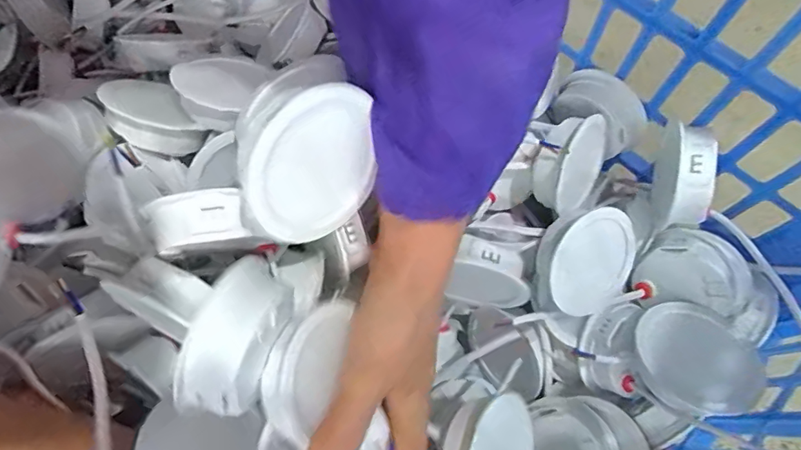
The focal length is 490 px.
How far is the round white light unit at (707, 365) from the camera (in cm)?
30.2
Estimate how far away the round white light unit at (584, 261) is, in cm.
32.6
